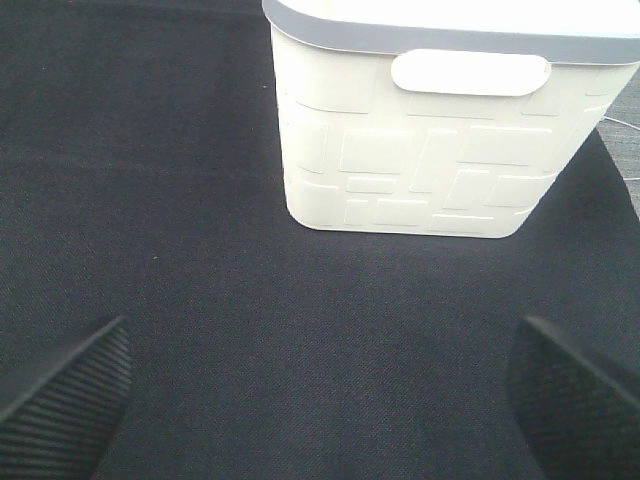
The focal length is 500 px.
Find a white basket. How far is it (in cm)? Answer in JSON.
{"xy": [440, 140], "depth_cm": 33.2}
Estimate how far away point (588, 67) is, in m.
0.283
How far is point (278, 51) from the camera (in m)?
0.300
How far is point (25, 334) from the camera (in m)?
0.349
